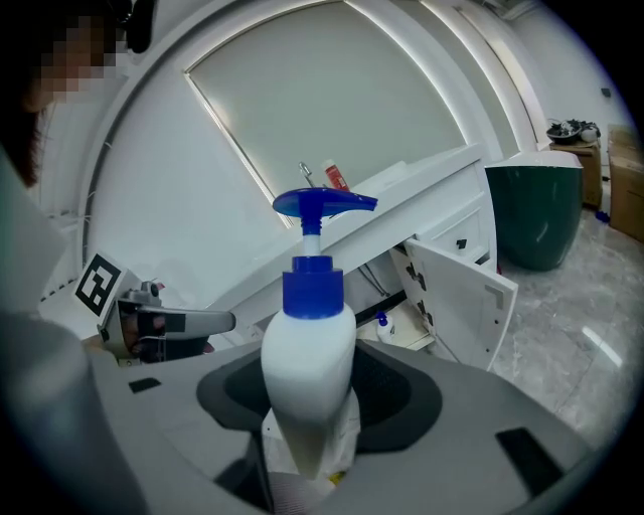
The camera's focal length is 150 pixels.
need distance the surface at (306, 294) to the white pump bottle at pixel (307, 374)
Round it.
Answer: 0.04 m
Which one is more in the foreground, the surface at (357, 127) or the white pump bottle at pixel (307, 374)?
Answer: The white pump bottle at pixel (307, 374)
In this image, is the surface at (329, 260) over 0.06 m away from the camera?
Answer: Yes
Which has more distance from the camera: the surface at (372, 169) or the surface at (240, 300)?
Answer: The surface at (372, 169)
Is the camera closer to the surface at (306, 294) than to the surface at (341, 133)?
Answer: Yes
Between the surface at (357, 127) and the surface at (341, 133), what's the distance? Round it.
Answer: 0.11 m
